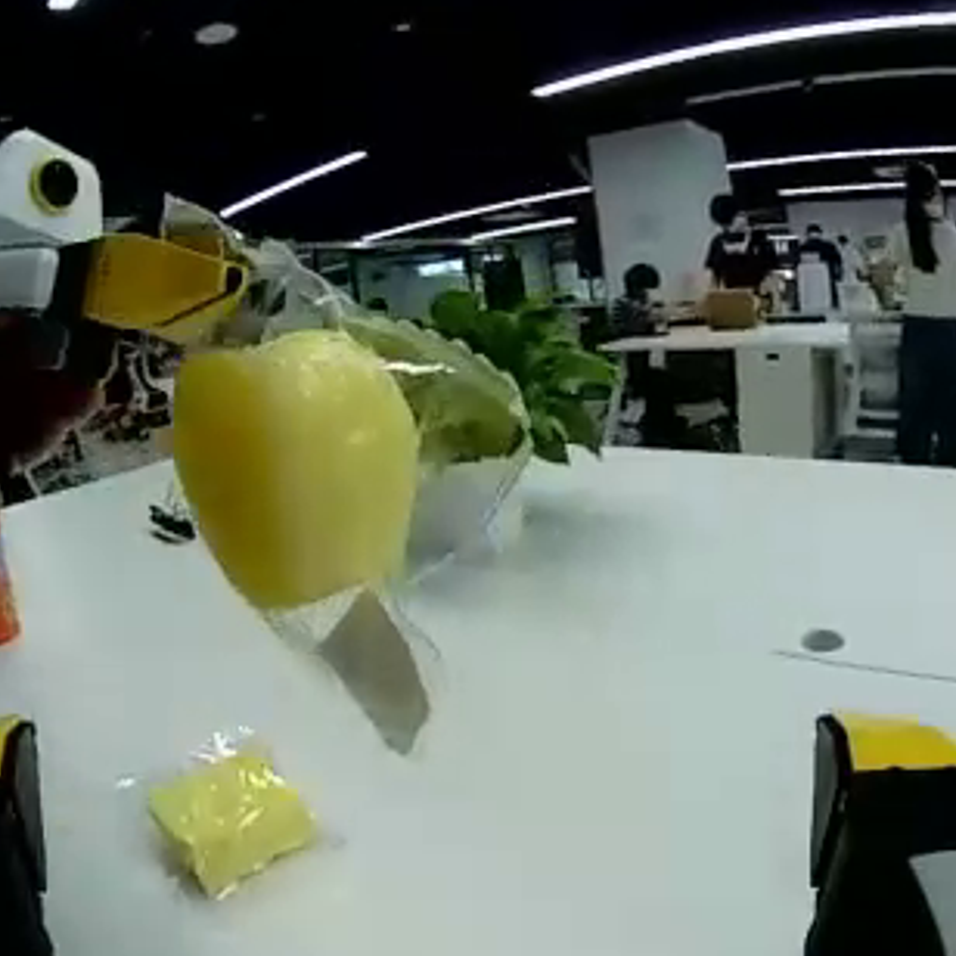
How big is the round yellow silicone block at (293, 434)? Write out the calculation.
True size ≈ 6.5 cm
Edge pixels: (270, 342), (333, 595)
Size in pixels = √((333 - 270)² + (595 - 342)²) = 261 px
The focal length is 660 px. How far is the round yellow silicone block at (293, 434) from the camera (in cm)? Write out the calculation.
Depth = focal length · true size / size in pixels = 660 · 6.5 / 261 = 16.4 cm
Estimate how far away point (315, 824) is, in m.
0.363
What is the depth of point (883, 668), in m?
0.420
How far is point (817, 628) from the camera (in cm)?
50.8
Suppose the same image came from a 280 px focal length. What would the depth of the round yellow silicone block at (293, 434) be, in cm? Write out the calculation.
Depth = focal length · true size / size in pixels = 280 · 6.5 / 261 = 7.0 cm
